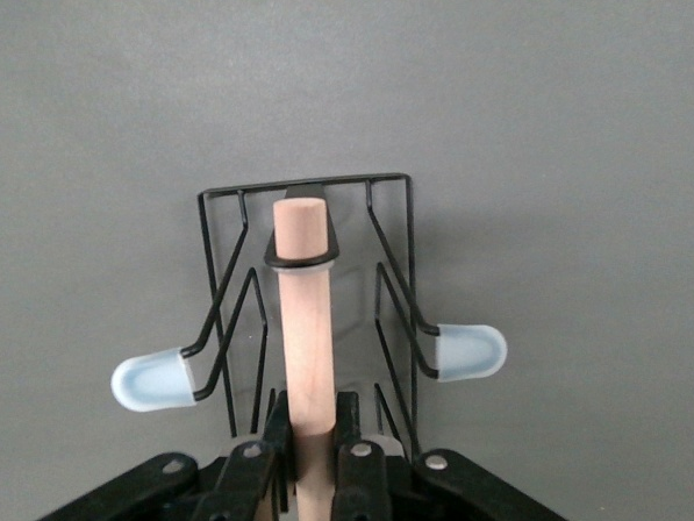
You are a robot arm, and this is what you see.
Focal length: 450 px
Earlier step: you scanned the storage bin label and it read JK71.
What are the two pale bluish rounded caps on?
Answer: They are on the ends of the black wire frame.
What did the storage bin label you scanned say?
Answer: JK71
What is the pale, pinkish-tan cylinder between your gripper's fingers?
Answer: A wooden dowel
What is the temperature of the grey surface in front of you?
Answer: Can't tell from the photo
the depth at the rod seen at (315, 437)? In cm, please.
Answer: about 13 centimetres
please estimate depth for the spot at (643, 135)
In cm, please.
Answer: about 29 centimetres
Along the camera's viewing axis, how much farther is the spot at (679, 322) than the spot at (165, 486)? In cm, please.
Answer: about 22 centimetres
Depth reading at the spot at (353, 237)? In cm, please.
Answer: about 30 centimetres
